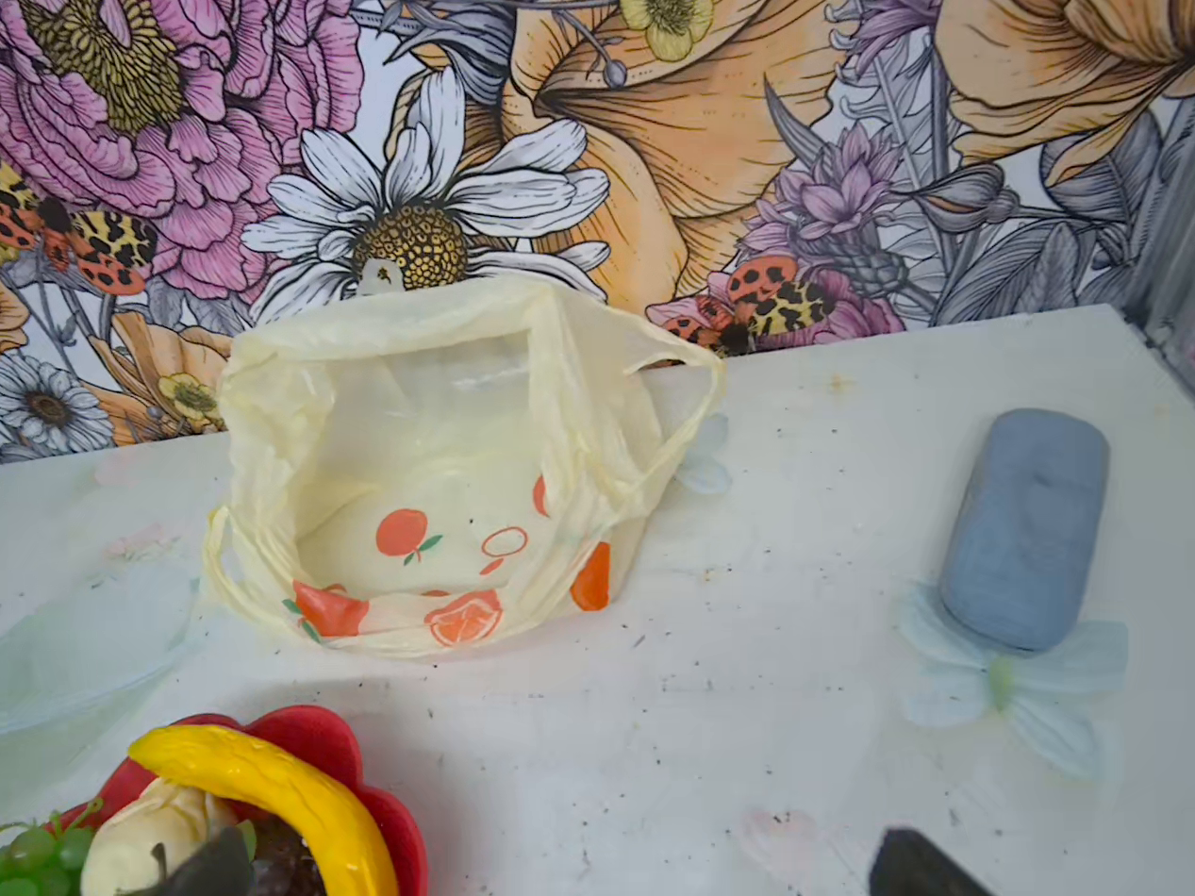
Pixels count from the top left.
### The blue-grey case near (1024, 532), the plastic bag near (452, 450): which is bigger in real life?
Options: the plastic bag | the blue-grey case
the plastic bag

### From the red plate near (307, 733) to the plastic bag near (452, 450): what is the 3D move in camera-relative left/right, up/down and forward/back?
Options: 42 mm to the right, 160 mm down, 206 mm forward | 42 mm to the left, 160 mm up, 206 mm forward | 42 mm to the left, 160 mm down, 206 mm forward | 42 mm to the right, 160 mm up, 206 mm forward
42 mm to the right, 160 mm up, 206 mm forward

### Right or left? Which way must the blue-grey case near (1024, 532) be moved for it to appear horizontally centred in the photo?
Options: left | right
left

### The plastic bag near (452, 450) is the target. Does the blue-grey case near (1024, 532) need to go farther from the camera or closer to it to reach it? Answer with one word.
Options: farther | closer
farther

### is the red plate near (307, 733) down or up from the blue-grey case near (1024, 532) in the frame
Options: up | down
down

